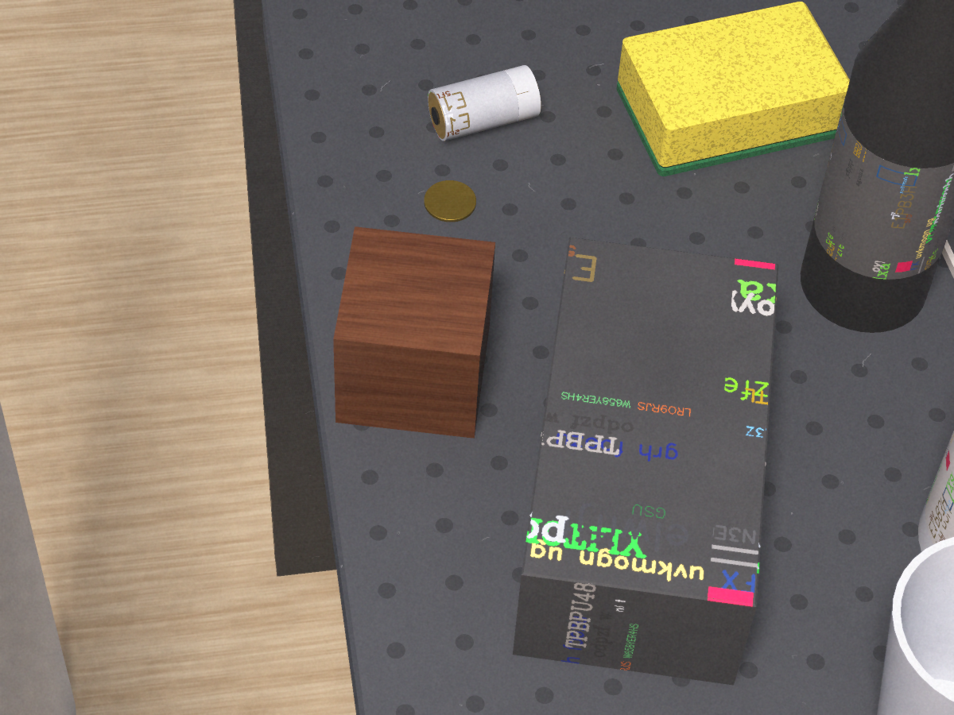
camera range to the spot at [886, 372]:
97.0 centimeters
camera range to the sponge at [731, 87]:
102.2 centimeters
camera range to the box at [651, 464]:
85.6 centimeters
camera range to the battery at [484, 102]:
102.8 centimeters
